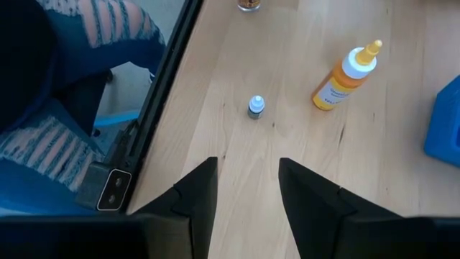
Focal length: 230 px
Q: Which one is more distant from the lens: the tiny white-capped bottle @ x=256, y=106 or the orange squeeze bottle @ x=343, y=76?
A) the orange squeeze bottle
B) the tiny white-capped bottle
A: B)
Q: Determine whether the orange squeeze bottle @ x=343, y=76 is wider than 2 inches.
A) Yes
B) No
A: B)
